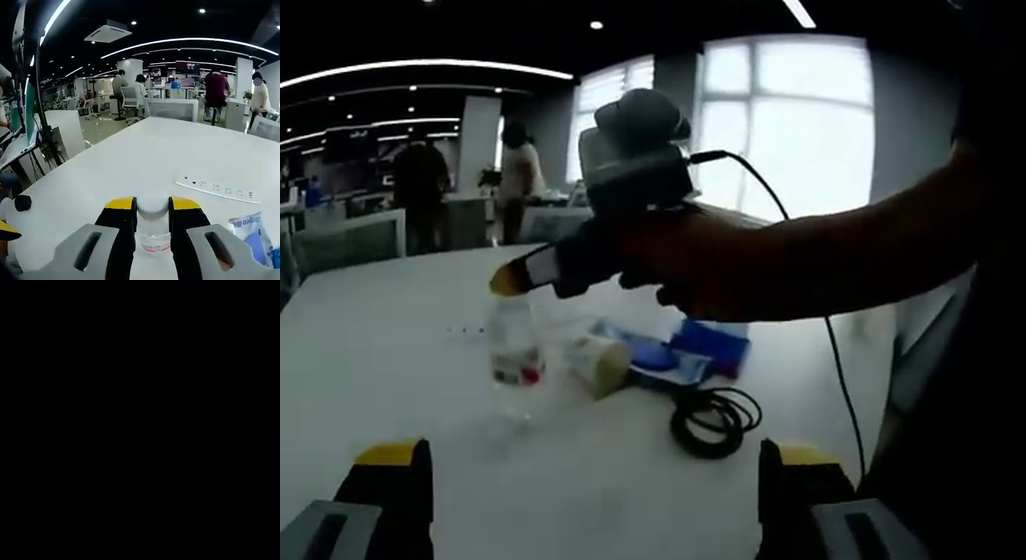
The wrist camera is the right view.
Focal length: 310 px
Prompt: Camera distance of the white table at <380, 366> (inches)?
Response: about 12.5 in

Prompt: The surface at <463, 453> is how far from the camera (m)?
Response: about 0.241 m

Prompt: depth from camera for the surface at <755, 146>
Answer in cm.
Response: about 238.7 cm

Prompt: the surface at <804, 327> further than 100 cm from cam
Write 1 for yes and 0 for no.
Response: 0

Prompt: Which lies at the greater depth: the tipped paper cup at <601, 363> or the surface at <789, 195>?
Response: the surface at <789, 195>

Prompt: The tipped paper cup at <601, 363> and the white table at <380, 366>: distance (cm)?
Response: about 35.9 cm

